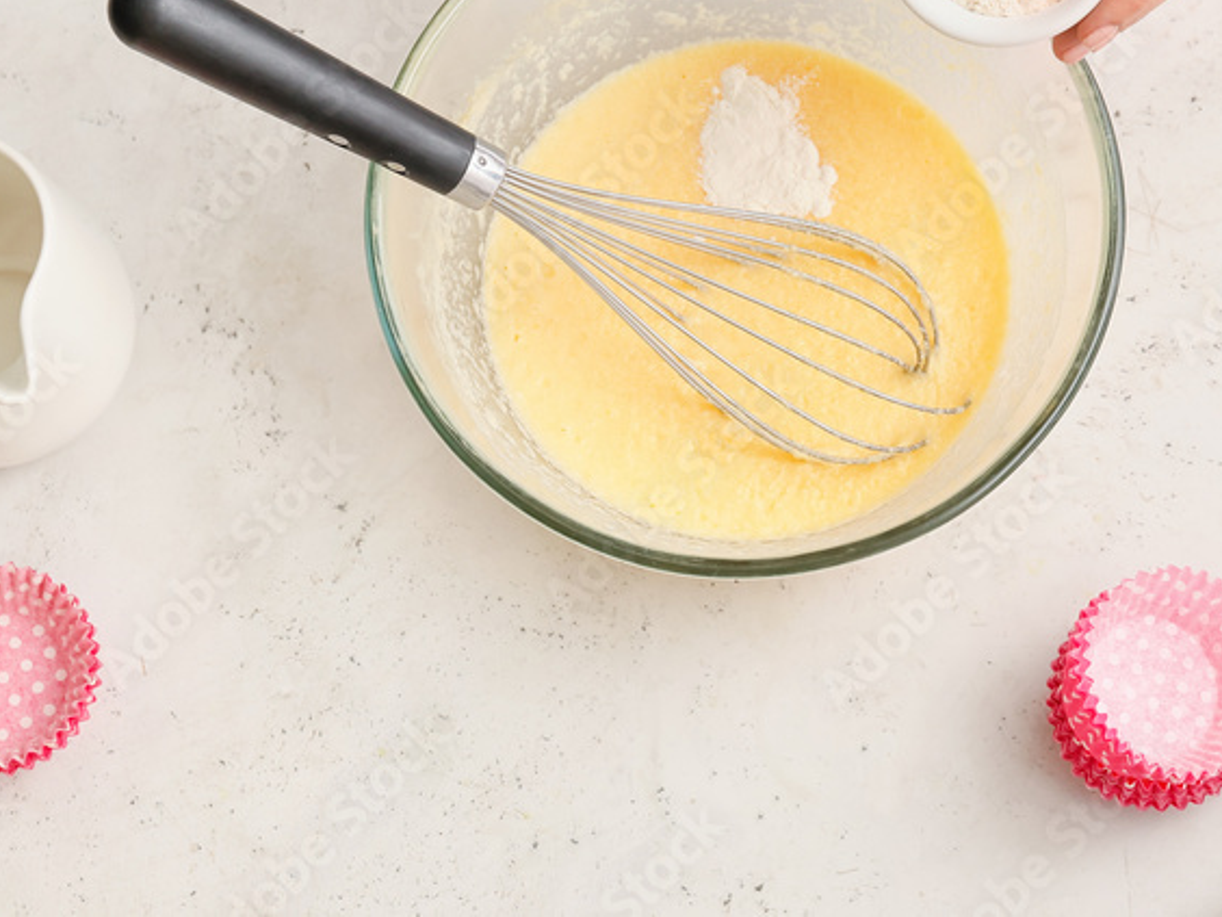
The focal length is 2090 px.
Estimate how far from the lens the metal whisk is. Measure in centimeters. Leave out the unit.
60.4
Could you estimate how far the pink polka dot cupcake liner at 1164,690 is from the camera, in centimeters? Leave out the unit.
60.4
